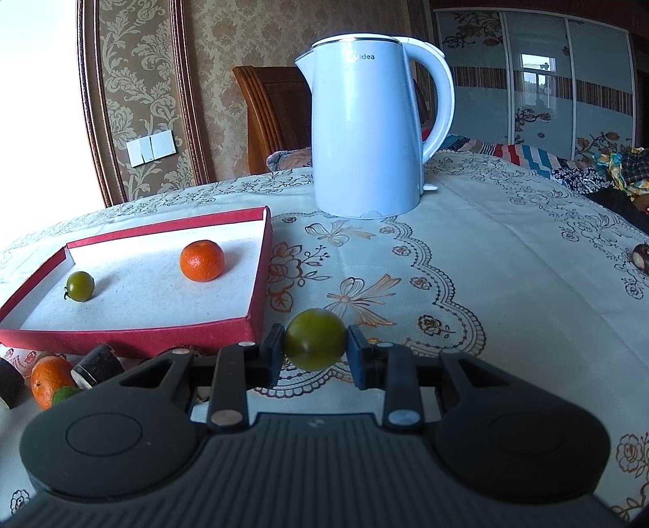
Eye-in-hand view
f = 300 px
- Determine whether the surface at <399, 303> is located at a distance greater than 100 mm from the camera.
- yes
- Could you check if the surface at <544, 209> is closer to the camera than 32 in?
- yes
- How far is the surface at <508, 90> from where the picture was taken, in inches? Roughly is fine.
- 93 in
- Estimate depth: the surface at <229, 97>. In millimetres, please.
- 1087 mm
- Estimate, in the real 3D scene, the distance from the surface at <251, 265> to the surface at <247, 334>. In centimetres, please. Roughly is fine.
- 12 cm
